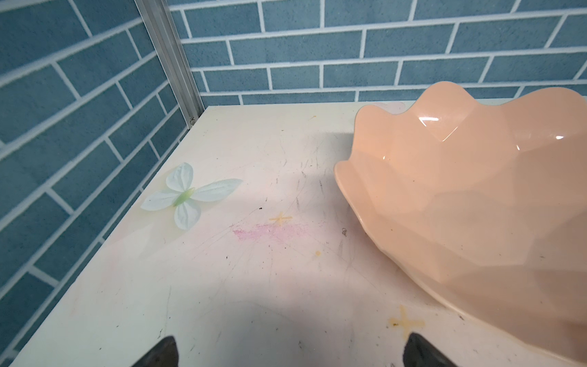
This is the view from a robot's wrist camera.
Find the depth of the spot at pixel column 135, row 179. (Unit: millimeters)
348 mm
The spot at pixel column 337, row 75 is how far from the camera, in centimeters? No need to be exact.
41 cm
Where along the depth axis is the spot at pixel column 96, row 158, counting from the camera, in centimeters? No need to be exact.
29 cm
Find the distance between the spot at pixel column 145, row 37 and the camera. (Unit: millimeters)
376 mm
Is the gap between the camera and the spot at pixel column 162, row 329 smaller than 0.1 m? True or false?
false
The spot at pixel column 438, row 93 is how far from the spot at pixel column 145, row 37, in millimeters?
419 mm
